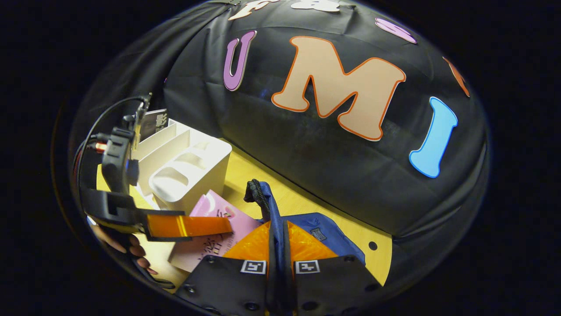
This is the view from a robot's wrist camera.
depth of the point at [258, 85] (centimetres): 43.6
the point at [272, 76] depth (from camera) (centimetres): 39.6
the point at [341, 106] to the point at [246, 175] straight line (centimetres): 47.9
